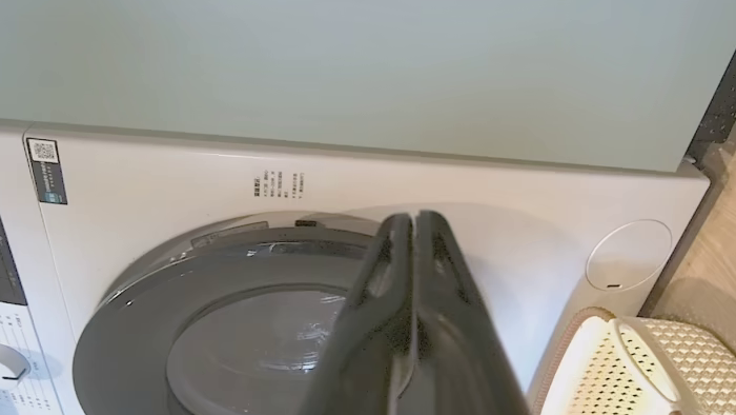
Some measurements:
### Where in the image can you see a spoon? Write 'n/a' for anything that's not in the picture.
n/a

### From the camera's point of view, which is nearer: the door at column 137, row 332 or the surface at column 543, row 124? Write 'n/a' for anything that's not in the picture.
the surface at column 543, row 124

